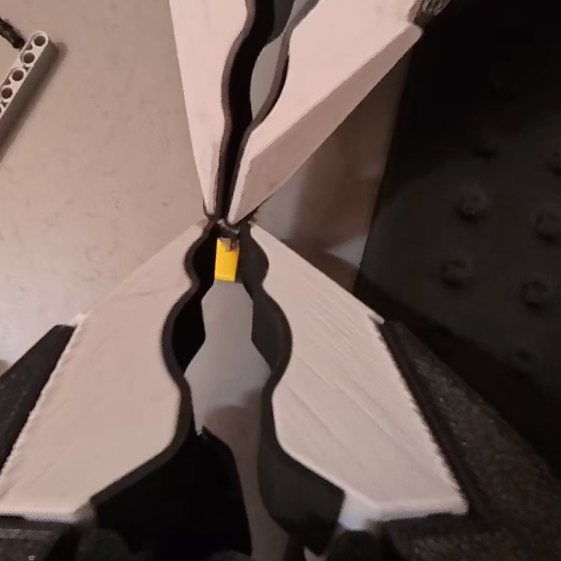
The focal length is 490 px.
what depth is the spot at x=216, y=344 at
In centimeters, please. 17.0 cm
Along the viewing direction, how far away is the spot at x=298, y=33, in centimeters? 10.4 cm
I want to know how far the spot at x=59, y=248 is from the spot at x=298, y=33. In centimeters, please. 11.7 cm
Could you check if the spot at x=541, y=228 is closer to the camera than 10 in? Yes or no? yes
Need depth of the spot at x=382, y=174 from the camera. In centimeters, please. 17.9 cm
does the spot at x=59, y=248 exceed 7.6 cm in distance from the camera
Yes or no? yes
